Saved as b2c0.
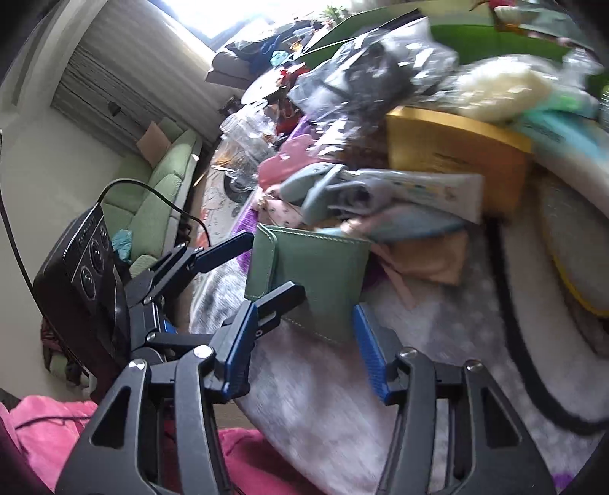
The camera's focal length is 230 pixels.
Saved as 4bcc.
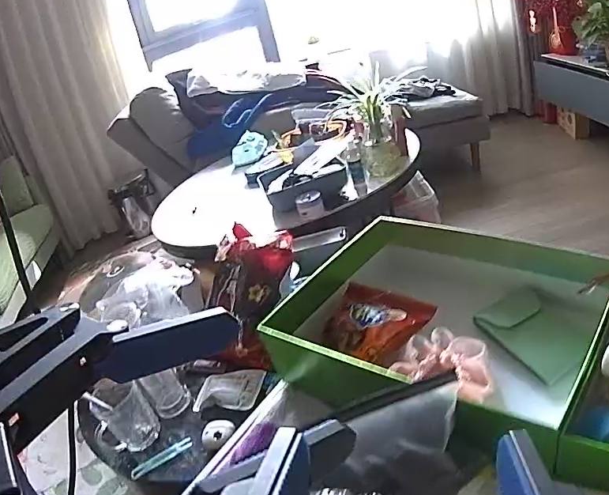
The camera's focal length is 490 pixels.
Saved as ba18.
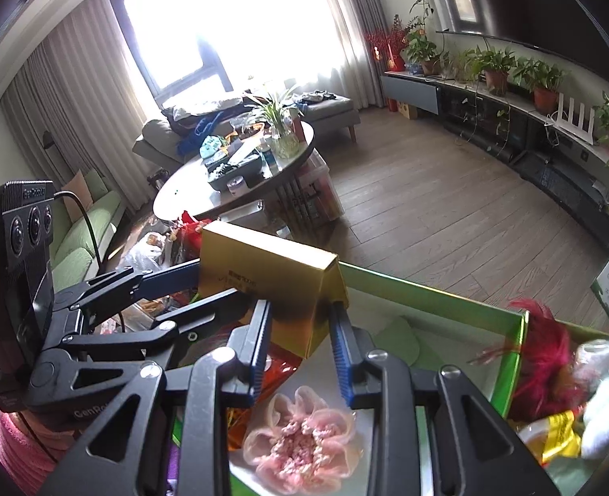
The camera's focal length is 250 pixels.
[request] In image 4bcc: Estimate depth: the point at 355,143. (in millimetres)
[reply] ~1100 mm
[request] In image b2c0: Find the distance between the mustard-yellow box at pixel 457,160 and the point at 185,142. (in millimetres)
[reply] ~2458 mm
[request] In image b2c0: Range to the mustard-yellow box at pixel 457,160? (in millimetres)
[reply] ~112 mm
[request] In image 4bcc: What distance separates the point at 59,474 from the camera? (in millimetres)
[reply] ~1141 mm
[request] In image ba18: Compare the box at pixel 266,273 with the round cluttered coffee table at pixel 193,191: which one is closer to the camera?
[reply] the box
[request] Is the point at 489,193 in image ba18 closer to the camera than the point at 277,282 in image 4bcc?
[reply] no
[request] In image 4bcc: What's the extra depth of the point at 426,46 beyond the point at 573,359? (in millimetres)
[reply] ~2112 mm
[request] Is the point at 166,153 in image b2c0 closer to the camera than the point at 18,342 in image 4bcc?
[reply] no
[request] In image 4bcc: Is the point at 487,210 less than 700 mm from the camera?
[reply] no
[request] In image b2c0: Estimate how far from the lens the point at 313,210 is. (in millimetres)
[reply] ~185 mm
